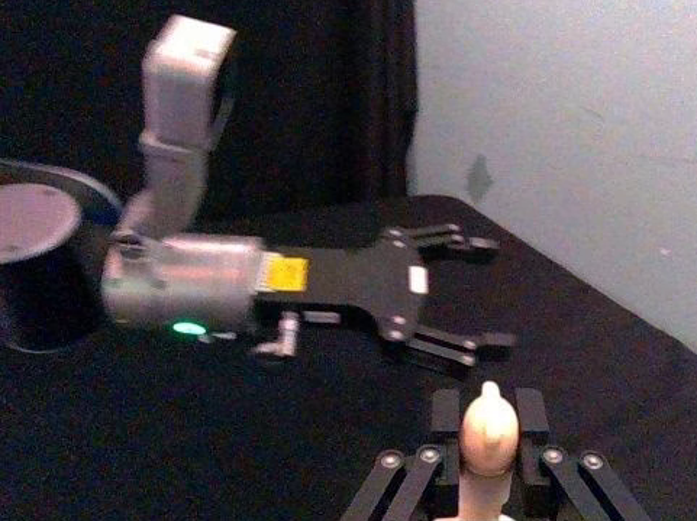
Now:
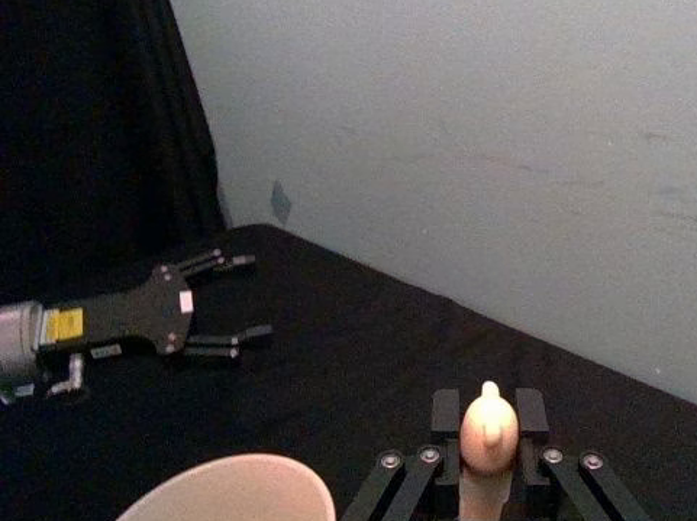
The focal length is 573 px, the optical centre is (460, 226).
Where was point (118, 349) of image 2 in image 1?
[336, 319]
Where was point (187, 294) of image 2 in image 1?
[420, 271]
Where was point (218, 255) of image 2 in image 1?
[454, 230]
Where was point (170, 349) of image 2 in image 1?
[396, 335]
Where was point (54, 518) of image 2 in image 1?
[230, 488]
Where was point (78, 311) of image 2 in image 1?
[301, 262]
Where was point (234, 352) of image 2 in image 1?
[467, 359]
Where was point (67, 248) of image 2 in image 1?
[262, 181]
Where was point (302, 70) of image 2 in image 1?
[549, 38]
